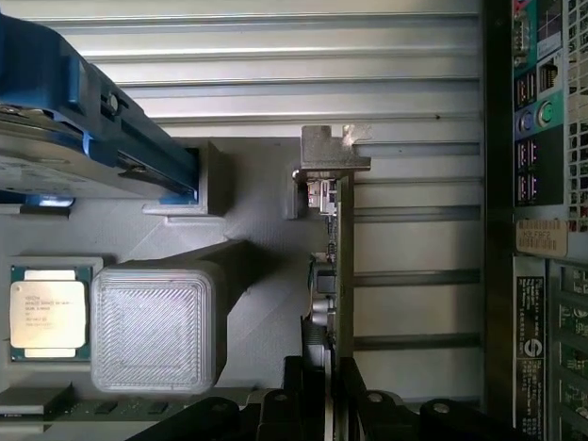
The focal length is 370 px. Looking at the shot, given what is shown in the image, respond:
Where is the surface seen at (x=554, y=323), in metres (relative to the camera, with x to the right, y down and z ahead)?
(0.145, 0.057, 0.204)

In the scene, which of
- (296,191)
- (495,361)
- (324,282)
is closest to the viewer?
(324,282)

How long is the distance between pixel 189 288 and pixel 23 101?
0.05 m

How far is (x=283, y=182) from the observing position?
0.730 feet

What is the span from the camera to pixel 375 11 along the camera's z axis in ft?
0.76

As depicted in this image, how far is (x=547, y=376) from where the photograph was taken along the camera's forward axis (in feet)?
0.68

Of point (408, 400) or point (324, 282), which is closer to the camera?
point (324, 282)

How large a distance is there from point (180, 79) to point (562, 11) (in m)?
0.20

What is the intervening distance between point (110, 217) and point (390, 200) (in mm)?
170

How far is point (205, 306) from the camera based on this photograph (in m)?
0.08

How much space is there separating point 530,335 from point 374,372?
0.298 feet

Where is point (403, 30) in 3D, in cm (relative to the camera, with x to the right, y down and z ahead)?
(6.8, -11.8, 23.0)

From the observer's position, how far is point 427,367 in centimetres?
22.7

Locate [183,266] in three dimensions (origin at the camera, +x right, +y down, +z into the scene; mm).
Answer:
(-25, 11, 85)

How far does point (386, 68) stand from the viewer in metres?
0.23

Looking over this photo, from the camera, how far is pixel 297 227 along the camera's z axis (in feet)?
0.73

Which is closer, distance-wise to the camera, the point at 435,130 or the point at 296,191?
the point at 296,191

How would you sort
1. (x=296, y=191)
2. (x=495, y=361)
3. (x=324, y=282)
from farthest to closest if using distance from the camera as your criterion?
(x=495, y=361)
(x=296, y=191)
(x=324, y=282)

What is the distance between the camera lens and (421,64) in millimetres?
230

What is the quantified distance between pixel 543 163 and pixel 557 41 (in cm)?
5.7

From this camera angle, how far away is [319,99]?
229 mm

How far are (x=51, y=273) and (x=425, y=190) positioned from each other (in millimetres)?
225
